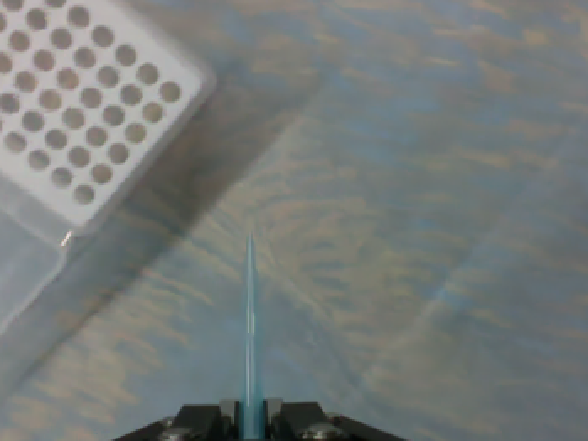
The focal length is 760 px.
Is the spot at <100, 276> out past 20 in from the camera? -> nope
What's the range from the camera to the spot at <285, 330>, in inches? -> 14.7 in
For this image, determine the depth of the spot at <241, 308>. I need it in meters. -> 0.366 m
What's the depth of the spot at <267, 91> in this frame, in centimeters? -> 34.4 cm
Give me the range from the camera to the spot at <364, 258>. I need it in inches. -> 14.6 in
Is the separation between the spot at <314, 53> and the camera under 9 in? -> nope
